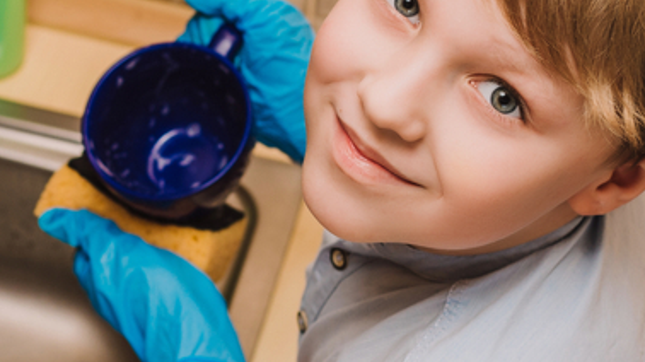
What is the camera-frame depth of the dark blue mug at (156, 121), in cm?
112.4
